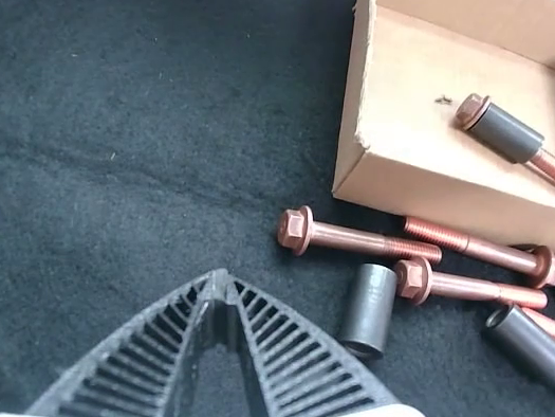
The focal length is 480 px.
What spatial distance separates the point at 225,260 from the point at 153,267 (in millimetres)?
28

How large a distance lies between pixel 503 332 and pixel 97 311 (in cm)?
15.7

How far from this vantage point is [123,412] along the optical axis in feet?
0.276

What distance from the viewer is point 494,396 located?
7.66 inches

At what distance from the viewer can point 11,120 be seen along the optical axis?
19.3cm

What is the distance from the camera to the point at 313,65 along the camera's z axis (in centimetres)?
25.5

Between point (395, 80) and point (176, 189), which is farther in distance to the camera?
point (395, 80)

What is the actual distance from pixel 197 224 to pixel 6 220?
0.069 m

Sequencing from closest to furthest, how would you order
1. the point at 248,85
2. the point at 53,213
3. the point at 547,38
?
the point at 53,213
the point at 248,85
the point at 547,38

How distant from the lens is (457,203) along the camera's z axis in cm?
20.1

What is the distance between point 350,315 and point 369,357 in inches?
0.70

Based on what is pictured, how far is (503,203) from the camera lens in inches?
7.73

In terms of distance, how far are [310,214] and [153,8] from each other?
0.138 metres

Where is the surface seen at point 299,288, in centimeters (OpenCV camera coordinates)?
(0.9, 3.2, 19.2)

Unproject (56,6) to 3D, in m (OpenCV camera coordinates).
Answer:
(-0.105, -0.096, 0.227)

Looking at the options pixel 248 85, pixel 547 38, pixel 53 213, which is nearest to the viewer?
pixel 53 213

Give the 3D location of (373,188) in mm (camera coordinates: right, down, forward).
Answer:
(40, -8, 202)

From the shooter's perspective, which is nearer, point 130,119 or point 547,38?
point 130,119

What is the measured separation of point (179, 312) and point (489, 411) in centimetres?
14.4

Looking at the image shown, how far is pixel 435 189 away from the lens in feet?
0.642

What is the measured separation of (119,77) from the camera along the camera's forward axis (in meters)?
0.217

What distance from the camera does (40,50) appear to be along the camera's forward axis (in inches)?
8.37
